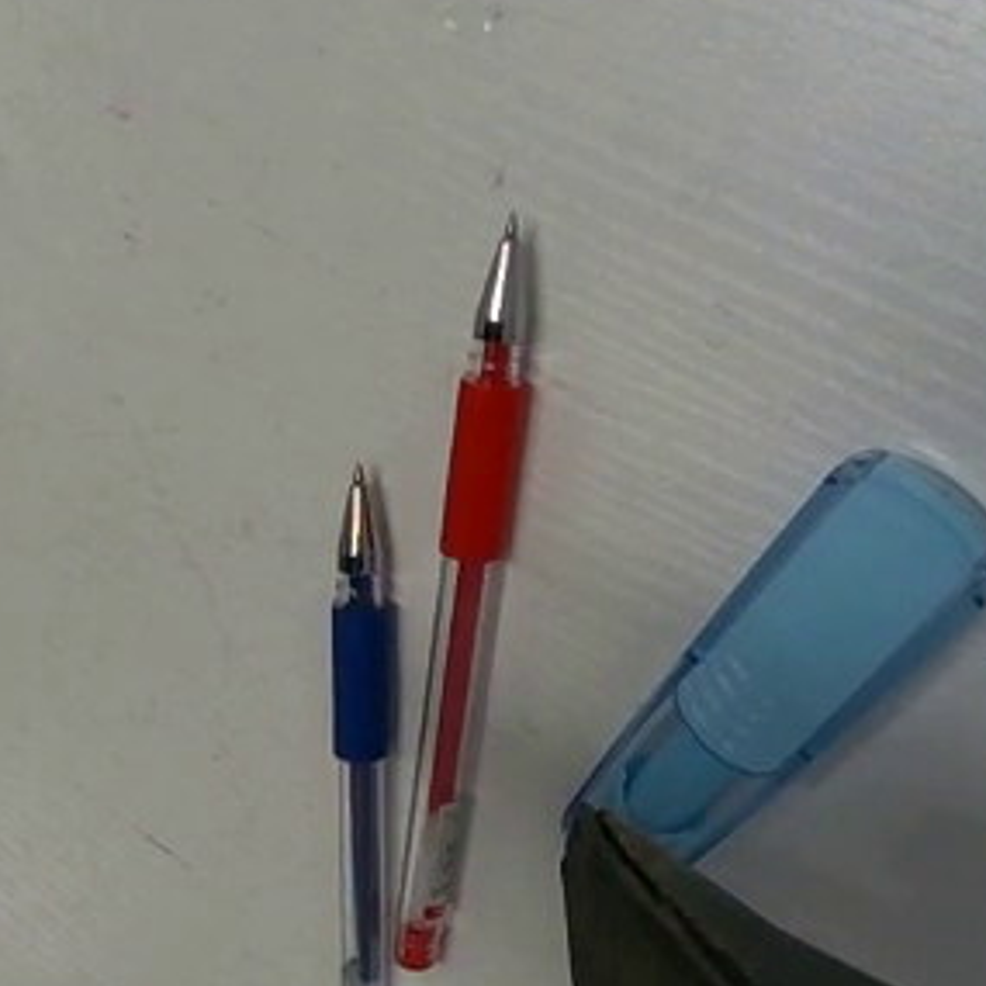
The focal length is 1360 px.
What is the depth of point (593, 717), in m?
0.229
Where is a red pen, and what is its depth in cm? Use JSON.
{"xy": [493, 392], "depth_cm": 21.3}
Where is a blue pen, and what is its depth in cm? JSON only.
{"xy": [361, 582], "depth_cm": 24.1}
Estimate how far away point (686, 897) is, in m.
0.115
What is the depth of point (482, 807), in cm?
24.8
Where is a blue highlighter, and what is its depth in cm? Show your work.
Pixel: (890, 555)
Opposite edges: (721, 608), (857, 721)
Span in the image = sqrt((857 - 721)**2 + (721 - 608)**2) = 177 px
True span ~ 2.5 cm
Depth = focal length * true span / span in the image = 1360 * 2.5 / 177 = 19.2 cm
